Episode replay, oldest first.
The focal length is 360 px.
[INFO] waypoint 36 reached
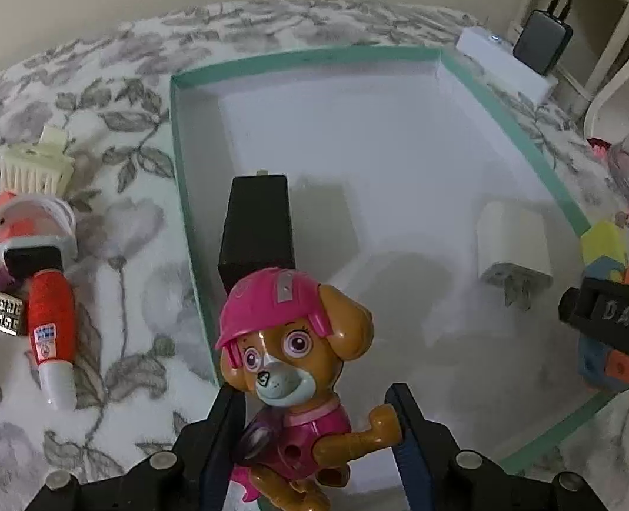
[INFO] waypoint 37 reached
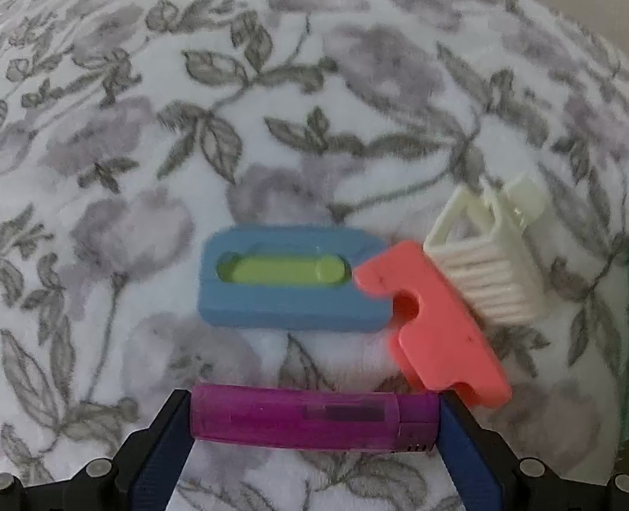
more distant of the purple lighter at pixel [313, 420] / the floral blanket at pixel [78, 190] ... floral blanket
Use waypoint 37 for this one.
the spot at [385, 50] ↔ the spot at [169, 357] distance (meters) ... 0.15
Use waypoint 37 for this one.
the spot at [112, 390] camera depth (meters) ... 0.09
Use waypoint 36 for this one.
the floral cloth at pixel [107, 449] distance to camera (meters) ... 0.13
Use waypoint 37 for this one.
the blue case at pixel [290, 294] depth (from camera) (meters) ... 0.10
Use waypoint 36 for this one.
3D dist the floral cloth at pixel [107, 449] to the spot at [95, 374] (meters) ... 0.04
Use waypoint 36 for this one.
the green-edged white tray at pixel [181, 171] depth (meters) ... 0.19
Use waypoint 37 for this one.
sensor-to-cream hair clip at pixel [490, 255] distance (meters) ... 0.10
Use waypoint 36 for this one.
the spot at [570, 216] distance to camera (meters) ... 0.20
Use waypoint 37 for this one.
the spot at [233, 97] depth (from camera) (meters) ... 0.13
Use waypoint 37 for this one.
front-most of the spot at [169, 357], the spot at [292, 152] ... spot at [169, 357]
